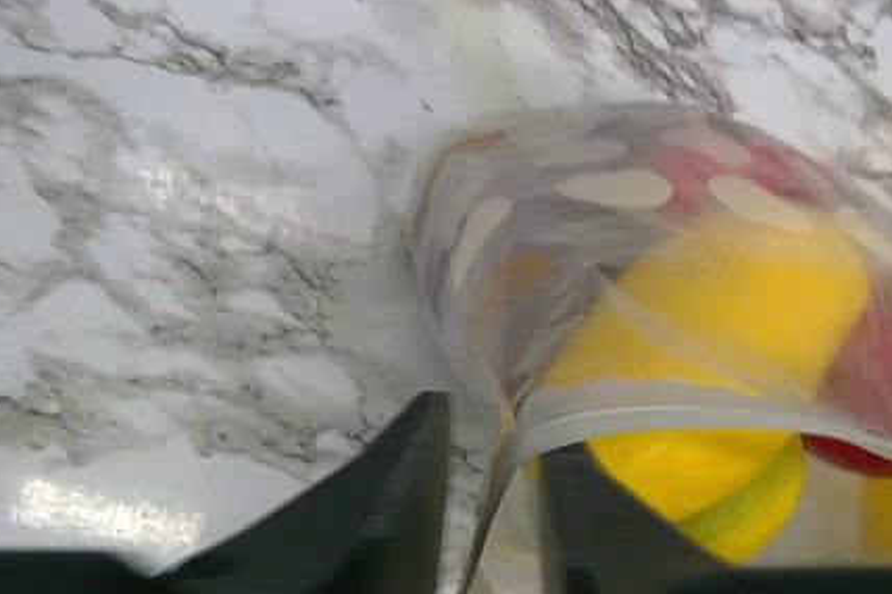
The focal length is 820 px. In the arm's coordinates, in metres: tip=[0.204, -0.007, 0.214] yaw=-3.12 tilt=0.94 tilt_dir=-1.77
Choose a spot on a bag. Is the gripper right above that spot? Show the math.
Bag: pixel (667, 297)
Where the gripper would land: (365, 383)
Gap right in the picture ≈ 0.059 m
Gap up in the picture ≈ 0.027 m
Picture right, in the arm's axes = (cos(yaw), sin(yaw)) = (cos(-3.12), sin(-3.12)) = (-1.000, -0.022)
Picture up, in the arm's axes = (-sin(yaw), cos(yaw)) = (0.022, -1.000)
Move = gap right × picture right + gap up × picture up = 0.059 × (-1.000, -0.022) + 0.027 × (0.022, -1.000) = (-0.058, -0.028) m
Goal = tip + move = (0.204, -0.007) + (-0.058, -0.028) = (0.146, -0.035) m
Distance to move = √((-0.058)² + (-0.028)²) = 0.064 m
Lined up (within 0.02 m)? 0.064 ≥ 0.02, so no
